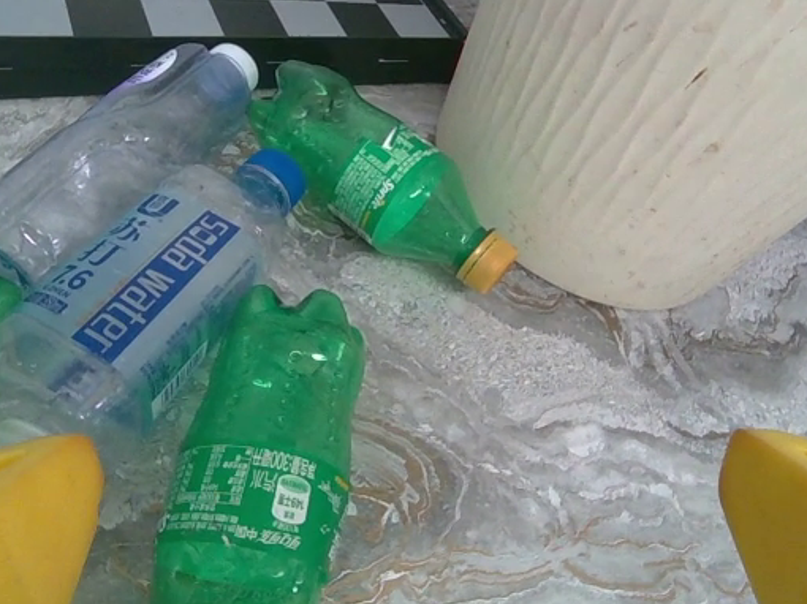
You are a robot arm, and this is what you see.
- Which half of a non-mirrored copy of this photo contains the white cap located at <230, 51>, right or left?
- Left
- Moving straight at a fixed speed, which of the white cap located at <230, 51> or the blue-labelled bottle located at <90, 359> would take the camera more seconds to touch?
- The white cap
- If the white cap located at <230, 51> were moved across to the opposite side of the gripper, which way would it go in the image, left or right?
- Right
- If the robot clears objects from right to left in the image, which does it pick first, the blue-labelled bottle located at <90, 359> or the green bottle located at <375, 171>?
- The green bottle
- If the camera moved only as far as the green bottle located at <375, 171> is away, would it still fall short of the blue-labelled bottle located at <90, 359>?
- No
- If a line-scan sensor read this frame column by column starting from the left edge, which would it capture first, the blue-labelled bottle located at <90, 359> or the green bottle located at <375, 171>?
- The blue-labelled bottle
